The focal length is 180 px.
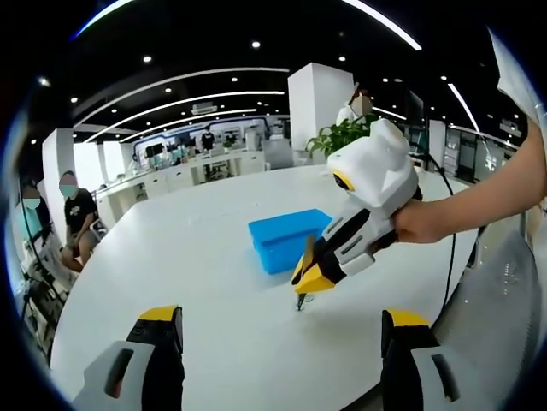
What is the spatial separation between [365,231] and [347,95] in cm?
326.8

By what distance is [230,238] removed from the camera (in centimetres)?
43.7

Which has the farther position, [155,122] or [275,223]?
[155,122]

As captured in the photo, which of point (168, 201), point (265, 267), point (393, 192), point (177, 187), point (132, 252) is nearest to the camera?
point (393, 192)

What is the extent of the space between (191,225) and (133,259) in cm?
21.7

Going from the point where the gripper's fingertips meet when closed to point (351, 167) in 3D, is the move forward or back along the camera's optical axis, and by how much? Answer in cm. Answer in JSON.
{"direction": "forward", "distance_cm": 2.1}

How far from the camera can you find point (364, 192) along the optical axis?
13.9 cm

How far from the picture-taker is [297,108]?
275.9 cm

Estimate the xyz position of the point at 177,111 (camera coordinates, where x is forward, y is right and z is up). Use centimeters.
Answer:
(368.2, -297.1, 306.3)

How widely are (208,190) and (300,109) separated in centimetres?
266.3

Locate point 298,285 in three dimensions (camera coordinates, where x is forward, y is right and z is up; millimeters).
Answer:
(198, 17, -73)

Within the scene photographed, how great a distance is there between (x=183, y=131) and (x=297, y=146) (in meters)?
3.464

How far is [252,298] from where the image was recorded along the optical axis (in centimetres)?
27.0

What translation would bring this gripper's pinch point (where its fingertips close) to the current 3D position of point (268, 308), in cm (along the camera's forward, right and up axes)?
(13.4, -2.7, -7.2)

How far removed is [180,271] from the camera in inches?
12.91

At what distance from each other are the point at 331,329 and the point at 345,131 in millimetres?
718

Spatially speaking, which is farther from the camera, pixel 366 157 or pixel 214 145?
pixel 214 145

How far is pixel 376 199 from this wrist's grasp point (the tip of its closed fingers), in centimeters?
10.8

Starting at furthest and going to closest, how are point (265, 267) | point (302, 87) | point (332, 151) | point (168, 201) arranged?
point (302, 87), point (168, 201), point (332, 151), point (265, 267)

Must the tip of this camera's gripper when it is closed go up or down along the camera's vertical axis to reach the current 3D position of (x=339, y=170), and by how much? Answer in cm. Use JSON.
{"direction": "up", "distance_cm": 10.3}

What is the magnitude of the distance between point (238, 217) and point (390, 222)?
1.522 feet

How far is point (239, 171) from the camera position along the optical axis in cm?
270.0

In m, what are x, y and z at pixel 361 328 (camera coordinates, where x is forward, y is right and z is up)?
(0.201, 0.106, -0.146)

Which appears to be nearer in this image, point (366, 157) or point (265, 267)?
point (366, 157)

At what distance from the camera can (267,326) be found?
221 millimetres

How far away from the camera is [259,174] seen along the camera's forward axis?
1.084 m

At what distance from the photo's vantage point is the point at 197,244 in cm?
42.0
